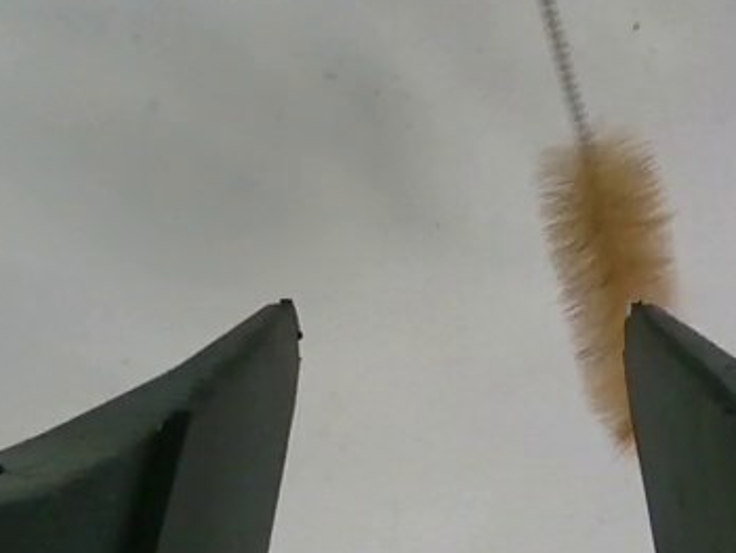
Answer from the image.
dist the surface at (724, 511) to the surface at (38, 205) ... 10.2 in.
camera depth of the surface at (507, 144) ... 14.0 in.
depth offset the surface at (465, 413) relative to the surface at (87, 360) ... 3.8 in.
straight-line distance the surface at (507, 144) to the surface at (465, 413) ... 5.8 in.
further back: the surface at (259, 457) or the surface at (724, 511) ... The surface at (259, 457).
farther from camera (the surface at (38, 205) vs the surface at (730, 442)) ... The surface at (38, 205).
